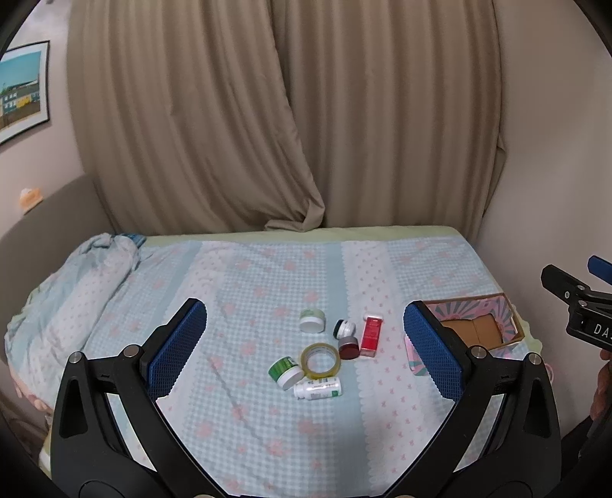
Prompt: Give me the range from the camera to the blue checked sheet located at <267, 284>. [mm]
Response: It's about 750 millimeters away.

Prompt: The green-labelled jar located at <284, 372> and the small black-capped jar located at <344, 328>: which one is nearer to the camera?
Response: The green-labelled jar sits closer.

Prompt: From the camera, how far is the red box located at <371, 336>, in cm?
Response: 53.6 centimeters.

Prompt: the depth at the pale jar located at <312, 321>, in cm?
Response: Roughly 58.7 centimeters.

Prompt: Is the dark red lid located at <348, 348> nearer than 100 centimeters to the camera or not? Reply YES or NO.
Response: YES

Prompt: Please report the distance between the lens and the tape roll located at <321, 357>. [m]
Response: Around 0.525 meters.

